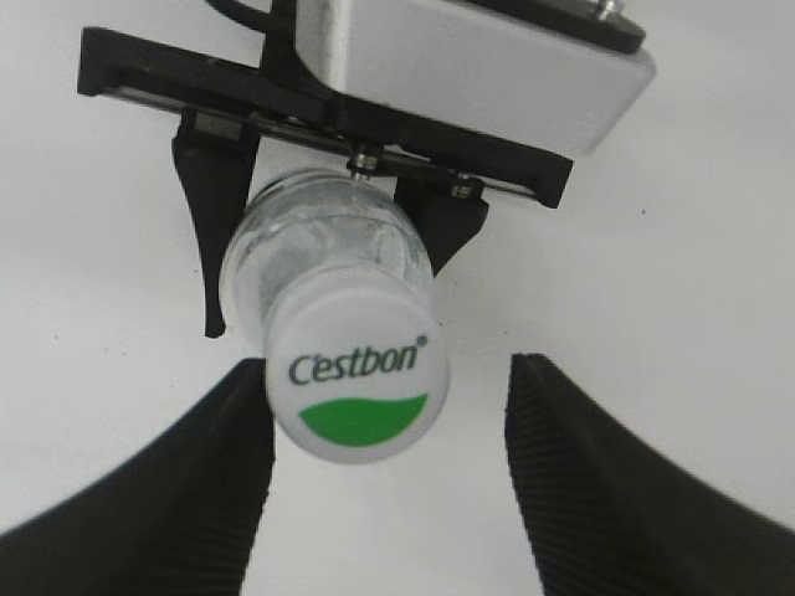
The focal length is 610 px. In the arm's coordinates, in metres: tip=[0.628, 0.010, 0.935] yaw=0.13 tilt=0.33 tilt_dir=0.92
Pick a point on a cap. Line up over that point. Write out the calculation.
Cap: pixel (358, 386)
Where the gripper would land: (394, 402)
Error right in the image ≈ -0.011 m
Error up in the image ≈ 0.011 m
Image right, in the arm's axes = (cos(yaw), sin(yaw)) = (cos(0.13), sin(0.13)) = (0.992, 0.130)
Image up, in the arm's axes = (-sin(yaw), cos(yaw)) = (-0.130, 0.992)
Move = error right * image right + error up * image up = -0.011 * (0.992, 0.130) + 0.011 * (-0.130, 0.992) = (-0.012, 0.009) m
Goal = tip + move = (0.628, 0.010) + (-0.012, 0.009) = (0.616, 0.019) m
Length of the move = sqrt((-0.012)^2 + 0.009^2) = 0.015 m
Already lined up (within 0.02 m)? 0.015 < 0.02, so yes
